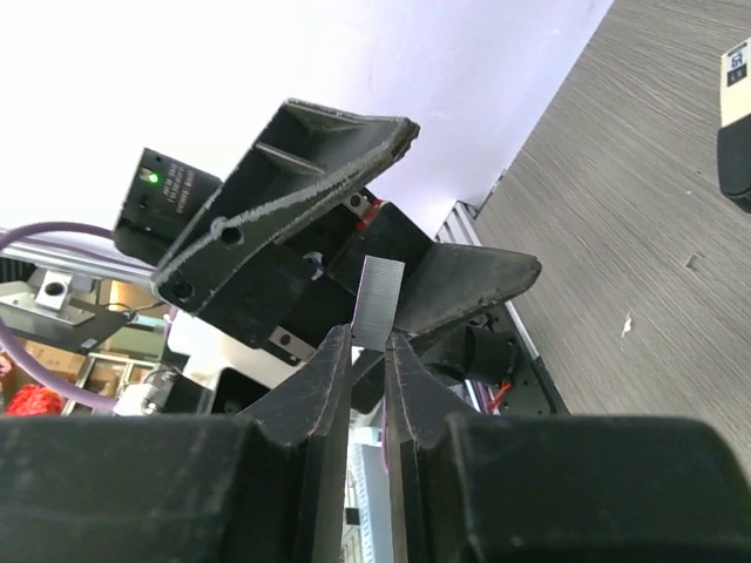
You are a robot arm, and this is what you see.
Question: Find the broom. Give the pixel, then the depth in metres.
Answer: I can't answer that: there isn't a broom in the photo.

